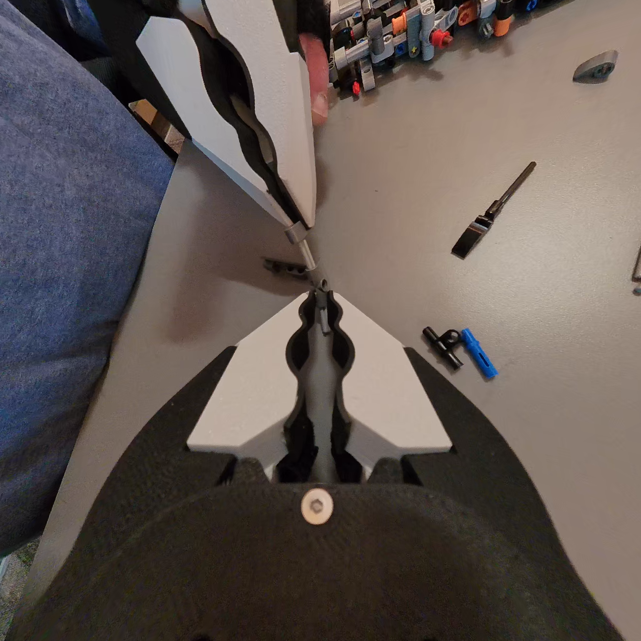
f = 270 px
Prompt: How far off is point (605, 604) from whoever took this picture? No need to be exact.
Response: 9 centimeters

Prompt: How far off is point (148, 596) from whoever took this picture? No need to be exact.
Response: 4 centimeters

Prompt: How far off is point (290, 456) from whoever took this picture? No need to be exact.
Response: 15 centimeters

Prompt: How far off is point (37, 503) from whoever took this picture? No need to be exact.
Response: 20 centimeters

Prompt: How far off is point (639, 576) from whoever took this picture? No need to be exact.
Response: 9 centimeters

Prompt: How far off is point (204, 452) from whoever took this picture? No need to be exact.
Response: 6 centimeters

Prompt: At what distance from the camera does point (364, 128) appear? No need to be exact.
Response: 19 centimeters

Prompt: Could you work out the distance between point (148, 596) and point (290, 456)? No need to be exact.
Response: 11 centimeters

